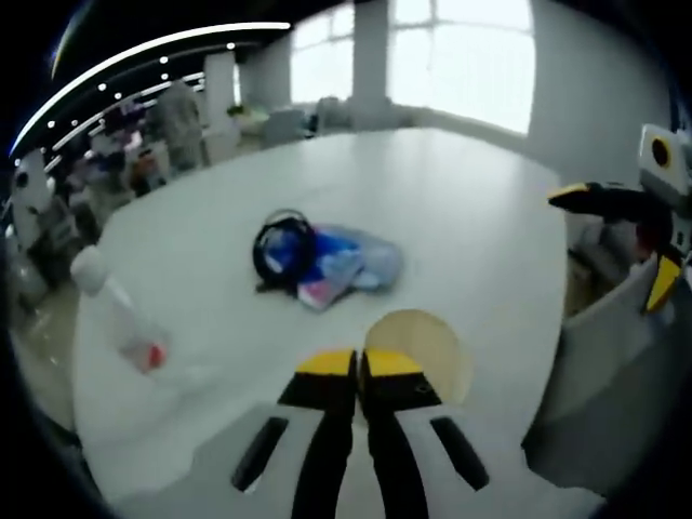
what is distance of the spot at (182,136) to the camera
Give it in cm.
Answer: approximately 155.7 centimetres
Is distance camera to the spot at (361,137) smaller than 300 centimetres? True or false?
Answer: true
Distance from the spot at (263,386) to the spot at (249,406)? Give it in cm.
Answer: approximately 2.7 centimetres
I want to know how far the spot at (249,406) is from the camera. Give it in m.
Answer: approximately 0.171 metres
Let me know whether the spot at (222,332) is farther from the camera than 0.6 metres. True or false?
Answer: false
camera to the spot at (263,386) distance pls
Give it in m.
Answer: approximately 0.191 metres
